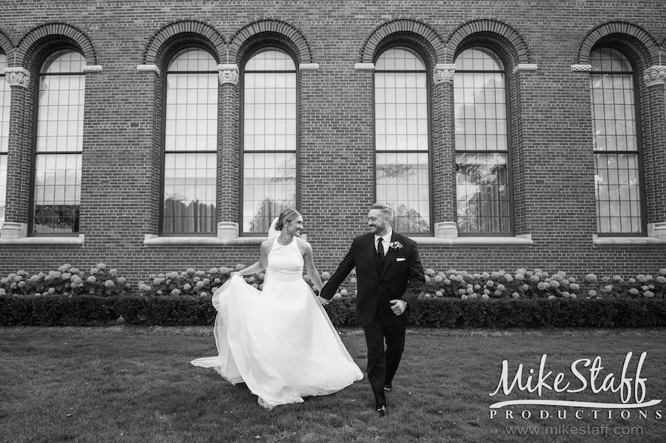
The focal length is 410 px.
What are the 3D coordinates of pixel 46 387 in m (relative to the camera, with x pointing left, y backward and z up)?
(3.38, -4.89, -1.96)

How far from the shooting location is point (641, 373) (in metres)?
5.47

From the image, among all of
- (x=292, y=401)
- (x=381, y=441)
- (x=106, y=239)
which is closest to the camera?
(x=381, y=441)

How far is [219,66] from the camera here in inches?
411

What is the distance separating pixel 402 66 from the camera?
10.9 m

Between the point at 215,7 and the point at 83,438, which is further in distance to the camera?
the point at 215,7

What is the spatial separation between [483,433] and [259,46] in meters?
10.2

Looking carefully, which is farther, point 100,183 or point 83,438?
point 100,183

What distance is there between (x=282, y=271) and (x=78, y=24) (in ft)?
32.1

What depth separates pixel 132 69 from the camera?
1038 cm

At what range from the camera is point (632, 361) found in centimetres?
607

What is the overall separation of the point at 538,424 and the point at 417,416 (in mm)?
1121

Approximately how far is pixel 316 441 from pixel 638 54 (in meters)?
12.5

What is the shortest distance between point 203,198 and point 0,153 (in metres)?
5.49

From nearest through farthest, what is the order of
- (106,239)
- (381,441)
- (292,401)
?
(381,441) < (292,401) < (106,239)

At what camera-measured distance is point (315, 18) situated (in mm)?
10438

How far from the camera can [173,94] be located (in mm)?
10922

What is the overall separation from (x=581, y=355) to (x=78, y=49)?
13.2 m

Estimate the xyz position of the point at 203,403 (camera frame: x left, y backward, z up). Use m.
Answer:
(1.38, -4.41, -1.94)

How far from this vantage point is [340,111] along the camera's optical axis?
10305mm

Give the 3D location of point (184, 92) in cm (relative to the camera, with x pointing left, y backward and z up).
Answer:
(392, -1094, 340)

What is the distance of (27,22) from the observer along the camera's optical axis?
10484 mm

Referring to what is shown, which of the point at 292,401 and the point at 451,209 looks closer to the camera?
the point at 292,401
